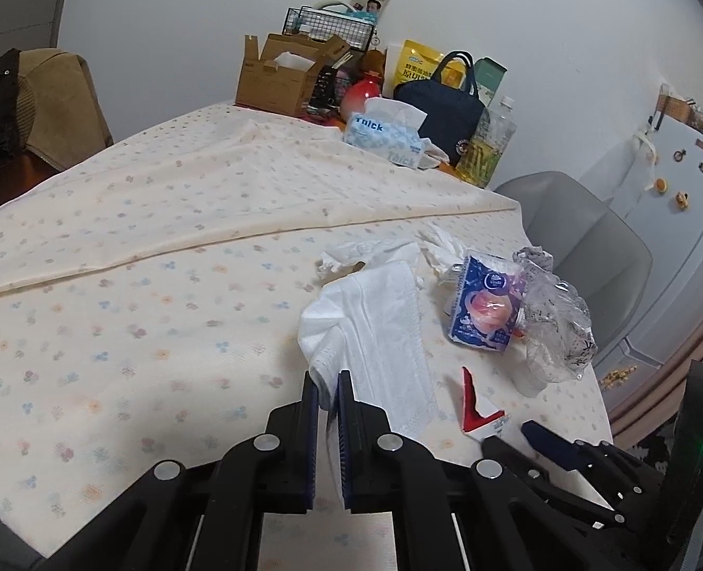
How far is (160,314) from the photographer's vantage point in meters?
0.174

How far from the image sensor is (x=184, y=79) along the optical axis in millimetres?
900

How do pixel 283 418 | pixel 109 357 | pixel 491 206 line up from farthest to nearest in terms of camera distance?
pixel 491 206, pixel 109 357, pixel 283 418

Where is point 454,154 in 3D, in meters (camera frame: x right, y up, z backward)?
(0.255, 0.321, -0.715)

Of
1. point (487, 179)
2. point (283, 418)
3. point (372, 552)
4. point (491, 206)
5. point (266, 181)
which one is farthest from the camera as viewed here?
point (487, 179)

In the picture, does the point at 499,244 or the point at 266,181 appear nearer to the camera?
the point at 266,181

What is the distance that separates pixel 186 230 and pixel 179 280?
0.047m

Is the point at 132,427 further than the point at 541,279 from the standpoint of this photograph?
No

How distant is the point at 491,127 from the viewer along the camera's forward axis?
0.607 m

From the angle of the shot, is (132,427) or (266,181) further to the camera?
(266,181)

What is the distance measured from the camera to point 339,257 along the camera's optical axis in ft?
0.804

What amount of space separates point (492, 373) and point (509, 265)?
3.51 inches

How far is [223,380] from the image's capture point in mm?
160

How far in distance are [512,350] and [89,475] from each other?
326 millimetres

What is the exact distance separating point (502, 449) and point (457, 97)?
0.753 meters

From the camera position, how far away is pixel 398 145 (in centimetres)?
51.6

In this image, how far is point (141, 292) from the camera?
0.180 meters

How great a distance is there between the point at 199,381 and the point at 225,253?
0.372 ft

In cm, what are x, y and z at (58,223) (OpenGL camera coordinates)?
(-24.9, 5.8, -18.6)

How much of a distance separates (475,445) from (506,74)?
3.769 feet

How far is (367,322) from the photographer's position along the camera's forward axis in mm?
143

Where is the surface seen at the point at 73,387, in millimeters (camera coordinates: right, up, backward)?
(-146, -53, -116)

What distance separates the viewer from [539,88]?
837 mm
